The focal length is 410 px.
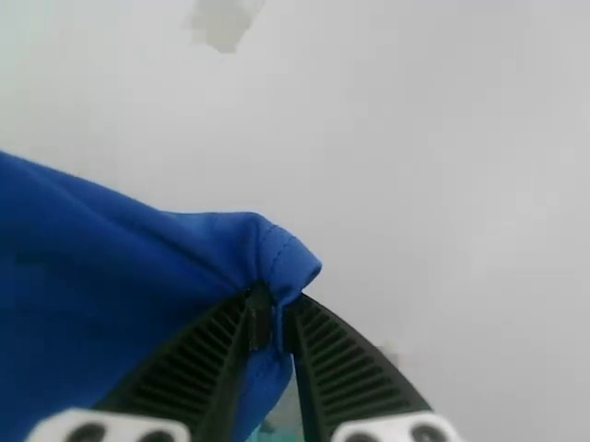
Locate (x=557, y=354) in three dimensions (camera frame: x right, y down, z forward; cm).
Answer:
(33.2, 17.5, 54.6)

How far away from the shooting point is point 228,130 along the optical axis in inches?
20.90

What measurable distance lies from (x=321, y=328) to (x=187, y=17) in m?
0.460

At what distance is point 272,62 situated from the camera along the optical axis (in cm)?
49.9

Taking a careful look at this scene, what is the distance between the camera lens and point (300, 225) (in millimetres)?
611

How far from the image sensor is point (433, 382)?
0.661 m

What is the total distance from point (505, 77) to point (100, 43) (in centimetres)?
47.5

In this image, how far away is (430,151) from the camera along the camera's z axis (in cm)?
56.8

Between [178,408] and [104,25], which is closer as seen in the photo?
[178,408]

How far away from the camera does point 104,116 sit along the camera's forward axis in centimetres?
49.8

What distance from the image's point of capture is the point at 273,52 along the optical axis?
494 mm

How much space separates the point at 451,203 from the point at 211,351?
1.876ft

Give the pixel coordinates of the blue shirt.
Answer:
(120, 304)

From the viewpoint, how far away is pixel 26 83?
1.523 ft

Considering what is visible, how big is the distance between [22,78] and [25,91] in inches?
0.56

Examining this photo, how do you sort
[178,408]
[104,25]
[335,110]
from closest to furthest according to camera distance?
1. [178,408]
2. [104,25]
3. [335,110]

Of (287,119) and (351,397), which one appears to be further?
(287,119)

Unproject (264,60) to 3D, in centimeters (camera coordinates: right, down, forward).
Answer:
(-4.8, -19.3, 49.8)
